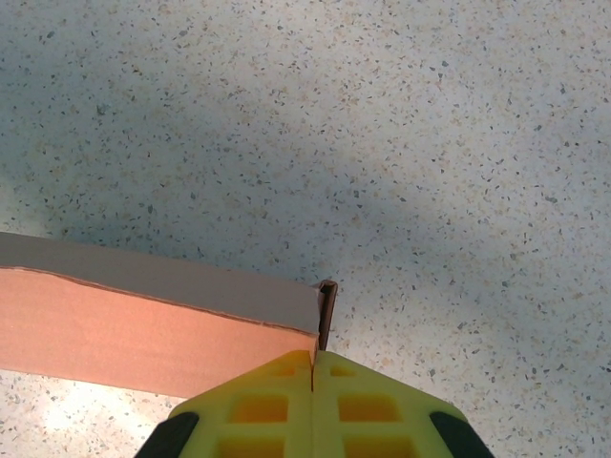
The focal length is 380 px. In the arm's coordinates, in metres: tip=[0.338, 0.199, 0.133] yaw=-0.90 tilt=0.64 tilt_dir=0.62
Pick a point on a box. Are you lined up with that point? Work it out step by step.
Box: at (111, 317)
Going straight down, the gripper lands at: (303, 332)
Error right in the image: about -0.056 m
Error up in the image: about 0.014 m
Image right, in the arm's axes = (cos(yaw), sin(yaw)) = (cos(-0.90), sin(-0.90)) = (0.622, -0.783)
Image up, in the arm's axes = (-sin(yaw), cos(yaw)) = (0.783, 0.622)
Move = error right * image right + error up * image up = -0.056 * (0.622, -0.783) + 0.014 * (0.783, 0.622) = (-0.024, 0.053) m
Goal = tip + move = (0.338, 0.199) + (-0.024, 0.053) = (0.314, 0.252) m
Distance to move = sqrt((-0.024)^2 + 0.053^2) = 0.058 m
Lined up (within 0.02 m)? 0.058 >= 0.02, so no
